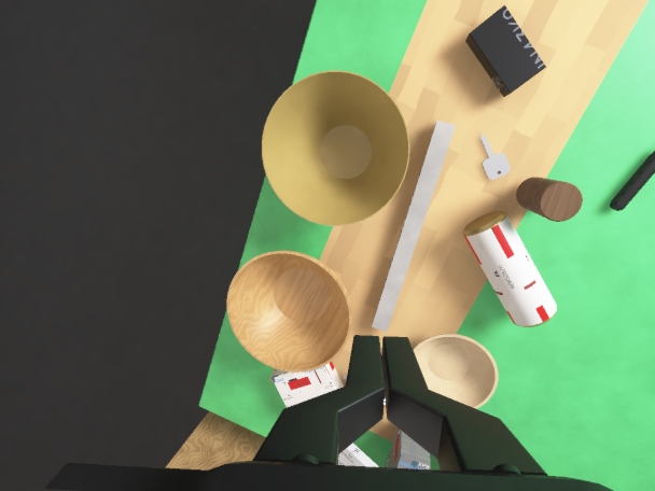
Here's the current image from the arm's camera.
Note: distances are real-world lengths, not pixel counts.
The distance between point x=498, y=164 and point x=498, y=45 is 5.0 inches.
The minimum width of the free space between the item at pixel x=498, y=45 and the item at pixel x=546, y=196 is 3.9 inches.
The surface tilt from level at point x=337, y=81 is 60°.
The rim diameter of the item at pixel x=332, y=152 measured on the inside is 6.1 inches.
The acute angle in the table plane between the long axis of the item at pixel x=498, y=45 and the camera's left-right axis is 52°.
